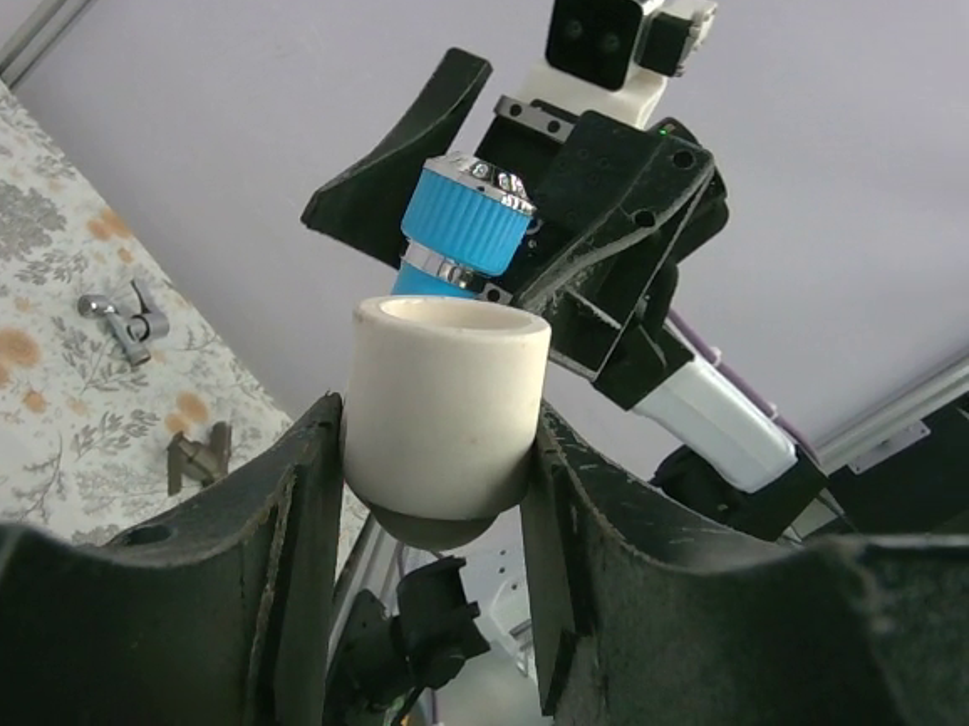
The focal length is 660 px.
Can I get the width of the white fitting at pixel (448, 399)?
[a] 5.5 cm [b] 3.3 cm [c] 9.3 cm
[b] 3.3 cm
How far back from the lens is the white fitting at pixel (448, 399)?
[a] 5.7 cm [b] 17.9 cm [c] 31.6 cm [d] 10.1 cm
[d] 10.1 cm
